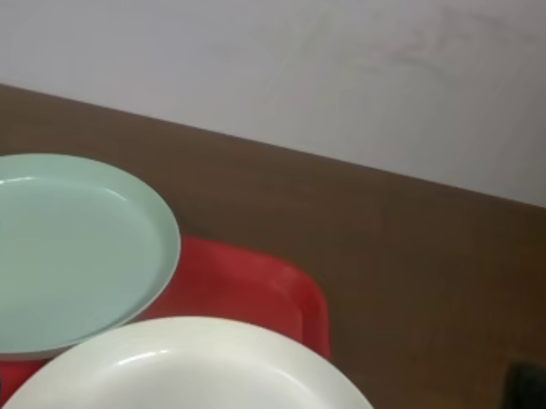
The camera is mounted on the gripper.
**how far left right up down to get on the white plate near (184, 406)
Report lengths in inches.**
1 in left, 6 in down.

**What's the fingertip-to-target distance if the target is the green plate near (22, 251), in inches?**
Around 12 in.

**fingertips to the white plate near (184, 406), forward component along the gripper's pointing direction only, in inches?**
Around 5 in.

